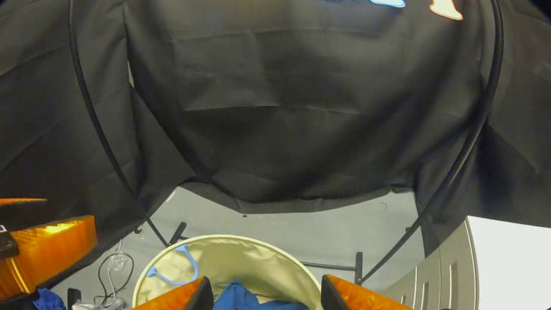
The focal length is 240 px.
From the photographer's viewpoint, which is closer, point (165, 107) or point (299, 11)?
point (299, 11)

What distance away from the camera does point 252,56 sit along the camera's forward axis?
722 mm

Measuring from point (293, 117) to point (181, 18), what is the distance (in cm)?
59.4

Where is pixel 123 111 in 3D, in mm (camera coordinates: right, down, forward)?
(-597, -217, 766)

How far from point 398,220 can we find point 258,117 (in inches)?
30.97

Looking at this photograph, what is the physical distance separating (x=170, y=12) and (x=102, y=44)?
323mm

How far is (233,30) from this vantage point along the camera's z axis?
669 mm

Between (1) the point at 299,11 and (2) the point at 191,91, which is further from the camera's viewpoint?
(2) the point at 191,91

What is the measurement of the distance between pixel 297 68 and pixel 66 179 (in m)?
0.95

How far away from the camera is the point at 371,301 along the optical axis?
0.09 metres

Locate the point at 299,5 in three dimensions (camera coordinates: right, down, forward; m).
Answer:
(0.090, -0.561, 0.610)

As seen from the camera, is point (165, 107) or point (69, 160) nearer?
point (69, 160)

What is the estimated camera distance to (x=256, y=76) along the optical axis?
760 millimetres

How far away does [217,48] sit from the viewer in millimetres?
706

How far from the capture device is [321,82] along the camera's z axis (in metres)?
0.76

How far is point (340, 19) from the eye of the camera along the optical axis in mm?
631

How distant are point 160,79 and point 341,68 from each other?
25.93 inches

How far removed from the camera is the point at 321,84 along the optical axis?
2.514ft

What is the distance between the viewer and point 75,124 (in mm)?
596

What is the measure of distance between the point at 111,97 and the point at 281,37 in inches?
26.75

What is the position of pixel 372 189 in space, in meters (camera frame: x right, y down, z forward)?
(0.473, 0.177, 1.041)
